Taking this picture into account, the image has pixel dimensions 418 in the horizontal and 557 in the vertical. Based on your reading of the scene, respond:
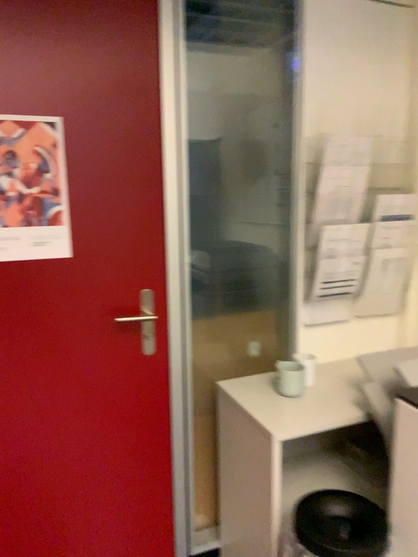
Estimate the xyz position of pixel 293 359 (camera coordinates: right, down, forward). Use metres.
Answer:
(0.33, 0.34, 1.81)

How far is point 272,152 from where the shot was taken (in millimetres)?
1811

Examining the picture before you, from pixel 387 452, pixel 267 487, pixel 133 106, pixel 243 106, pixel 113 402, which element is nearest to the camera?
pixel 387 452

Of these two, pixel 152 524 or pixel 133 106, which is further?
pixel 152 524

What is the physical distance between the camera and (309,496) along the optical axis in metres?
1.36

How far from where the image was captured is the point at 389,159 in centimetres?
188

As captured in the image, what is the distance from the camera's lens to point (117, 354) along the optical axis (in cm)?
159

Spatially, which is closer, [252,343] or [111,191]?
[111,191]

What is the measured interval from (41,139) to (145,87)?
37cm

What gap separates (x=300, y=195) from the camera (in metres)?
1.76

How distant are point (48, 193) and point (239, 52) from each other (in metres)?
1.16

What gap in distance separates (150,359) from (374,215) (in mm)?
1025

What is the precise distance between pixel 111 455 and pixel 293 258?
0.98m

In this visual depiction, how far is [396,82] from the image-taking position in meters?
1.86

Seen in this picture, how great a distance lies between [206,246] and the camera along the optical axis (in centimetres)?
179

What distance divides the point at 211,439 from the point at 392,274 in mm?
1010

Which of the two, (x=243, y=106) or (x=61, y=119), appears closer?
(x=61, y=119)

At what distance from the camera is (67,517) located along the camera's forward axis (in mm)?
1594

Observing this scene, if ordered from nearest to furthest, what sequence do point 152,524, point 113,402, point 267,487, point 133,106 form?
point 267,487, point 133,106, point 113,402, point 152,524

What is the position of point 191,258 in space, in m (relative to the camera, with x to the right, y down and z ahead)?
(-0.06, -0.05, 1.79)

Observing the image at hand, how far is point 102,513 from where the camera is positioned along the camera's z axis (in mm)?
1642

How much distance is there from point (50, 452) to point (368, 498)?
1085 mm

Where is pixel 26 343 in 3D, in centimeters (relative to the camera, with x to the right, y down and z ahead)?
(-57, 22, 146)
